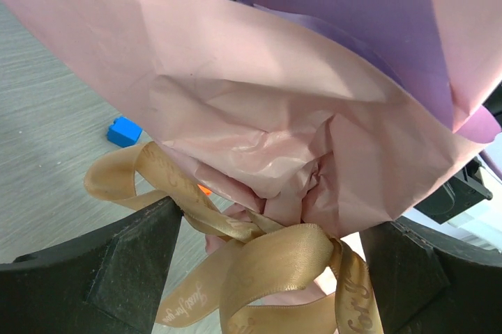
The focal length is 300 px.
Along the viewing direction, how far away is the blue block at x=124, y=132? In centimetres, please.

About 47.3cm.

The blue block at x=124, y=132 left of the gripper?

Yes.

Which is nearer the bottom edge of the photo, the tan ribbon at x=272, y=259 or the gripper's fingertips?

The tan ribbon at x=272, y=259.

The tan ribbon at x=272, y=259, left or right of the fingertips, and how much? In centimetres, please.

Right 0.3cm.

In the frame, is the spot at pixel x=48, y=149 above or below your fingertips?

Above.

